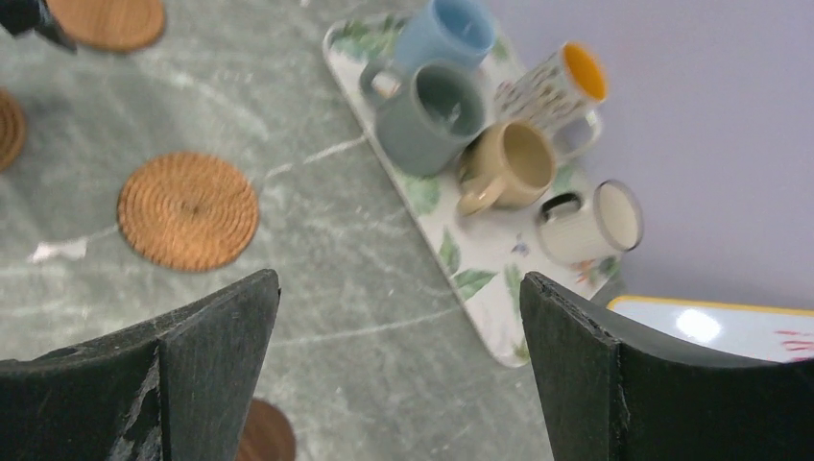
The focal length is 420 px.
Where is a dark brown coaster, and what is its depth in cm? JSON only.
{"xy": [267, 439], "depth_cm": 33.7}
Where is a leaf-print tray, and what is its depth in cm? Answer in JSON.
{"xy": [484, 247], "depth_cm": 50.6}
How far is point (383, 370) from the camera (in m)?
0.41
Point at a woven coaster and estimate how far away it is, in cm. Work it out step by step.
Pixel: (187, 199)
Edge pixels: (188, 152), (188, 270)
Span in the image = 270 - 152 = 118 px
Actual span ~ 10.6 cm
Distance from the camera = focal length * actual span / span in the image = 420 * 10.6 / 118 = 37.7 cm
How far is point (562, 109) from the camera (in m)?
0.51
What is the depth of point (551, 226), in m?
0.54
